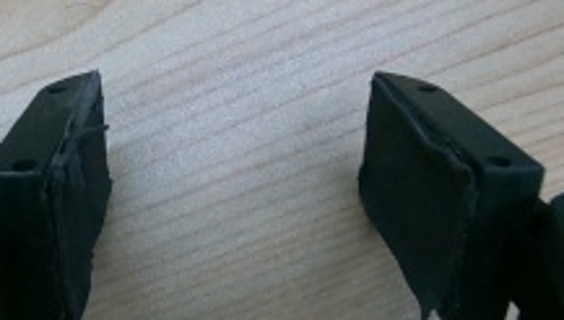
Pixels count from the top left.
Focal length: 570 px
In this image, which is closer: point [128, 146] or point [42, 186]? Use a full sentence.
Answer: In this photo, of point [128, 146] and point [42, 186], the one closer to the camera is point [42, 186].
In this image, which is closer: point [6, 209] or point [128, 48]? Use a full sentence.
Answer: In this photo, of point [6, 209] and point [128, 48], the one closer to the camera is point [6, 209].
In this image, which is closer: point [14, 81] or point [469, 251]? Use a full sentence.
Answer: In this photo, of point [14, 81] and point [469, 251], the one closer to the camera is point [469, 251].
